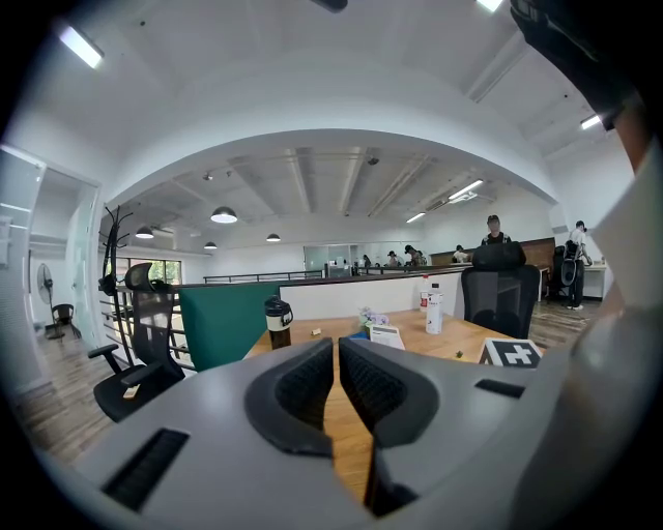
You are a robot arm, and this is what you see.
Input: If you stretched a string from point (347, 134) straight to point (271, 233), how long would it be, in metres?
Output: Roughly 4.55 metres
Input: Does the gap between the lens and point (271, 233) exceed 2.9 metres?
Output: Yes
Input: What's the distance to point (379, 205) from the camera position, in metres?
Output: Roughly 4.50 metres
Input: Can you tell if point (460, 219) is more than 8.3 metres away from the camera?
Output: No
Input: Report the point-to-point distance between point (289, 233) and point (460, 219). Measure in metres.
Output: Roughly 5.34 metres
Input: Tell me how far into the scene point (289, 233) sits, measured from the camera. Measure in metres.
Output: Roughly 5.03 metres
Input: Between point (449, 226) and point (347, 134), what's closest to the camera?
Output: Point (347, 134)
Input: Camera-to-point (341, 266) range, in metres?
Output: Roughly 5.03 metres
